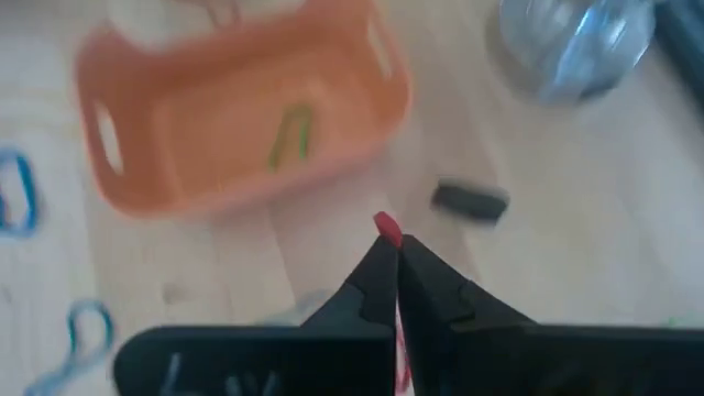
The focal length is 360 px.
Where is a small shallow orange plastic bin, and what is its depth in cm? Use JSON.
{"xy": [196, 99], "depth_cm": 31.4}
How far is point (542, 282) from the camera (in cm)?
28.3
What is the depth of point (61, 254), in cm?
27.5
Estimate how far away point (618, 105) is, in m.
0.335
